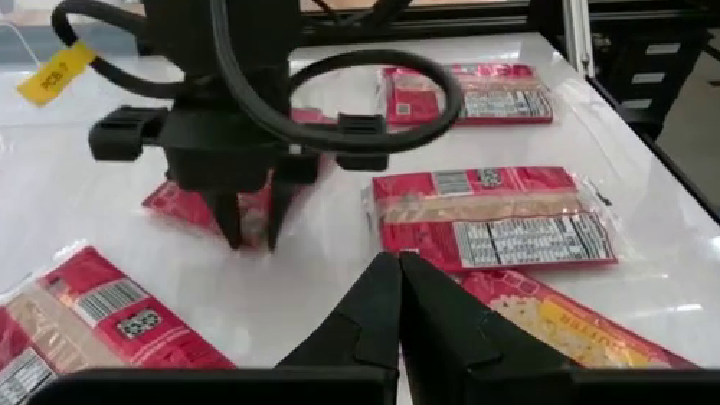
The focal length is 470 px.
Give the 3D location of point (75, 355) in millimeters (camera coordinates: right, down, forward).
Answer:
(-161, 86, 260)

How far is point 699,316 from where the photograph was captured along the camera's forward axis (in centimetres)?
29.0

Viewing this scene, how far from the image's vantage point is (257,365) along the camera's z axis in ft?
0.893

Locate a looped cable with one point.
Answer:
(367,94)

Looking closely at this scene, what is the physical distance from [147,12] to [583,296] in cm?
29.0

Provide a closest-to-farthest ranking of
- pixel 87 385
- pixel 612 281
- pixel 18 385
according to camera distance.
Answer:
pixel 87 385 → pixel 18 385 → pixel 612 281

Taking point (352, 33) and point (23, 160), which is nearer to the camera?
point (23, 160)

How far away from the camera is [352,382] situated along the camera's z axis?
0.115ft

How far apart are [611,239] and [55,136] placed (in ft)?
1.607

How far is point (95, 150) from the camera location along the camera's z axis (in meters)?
0.268

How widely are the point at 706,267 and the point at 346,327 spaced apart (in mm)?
346

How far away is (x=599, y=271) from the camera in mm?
317

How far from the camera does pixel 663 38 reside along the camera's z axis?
0.626 m

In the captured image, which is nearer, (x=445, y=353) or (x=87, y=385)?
(x=87, y=385)

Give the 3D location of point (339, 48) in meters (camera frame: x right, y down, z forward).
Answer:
(-0.026, -0.189, 0.570)

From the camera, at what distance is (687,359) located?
0.856ft

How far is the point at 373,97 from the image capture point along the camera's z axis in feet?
1.602

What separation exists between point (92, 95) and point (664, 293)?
548 mm
